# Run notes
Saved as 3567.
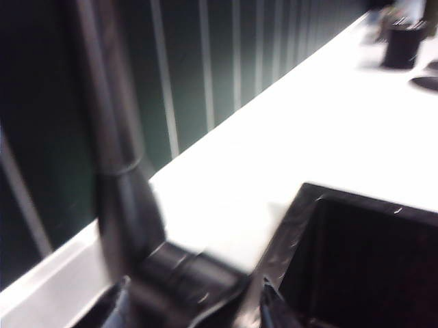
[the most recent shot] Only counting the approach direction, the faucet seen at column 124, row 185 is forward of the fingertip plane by 7.0 cm.
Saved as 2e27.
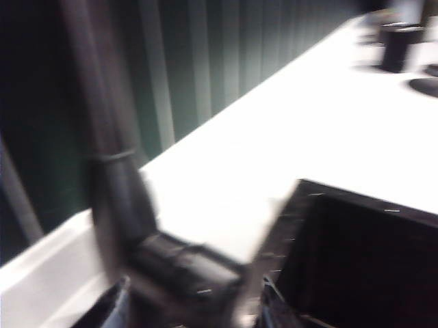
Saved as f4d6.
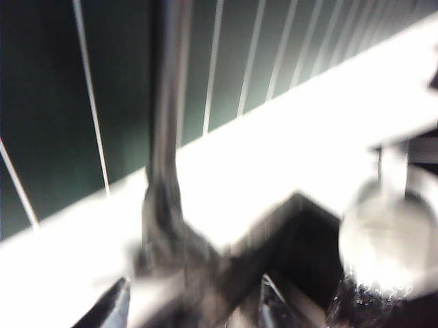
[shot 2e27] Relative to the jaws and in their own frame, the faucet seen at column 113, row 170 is 4.7 cm left, 0.2 cm up and 6.8 cm forward.
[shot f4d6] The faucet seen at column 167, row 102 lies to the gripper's left.
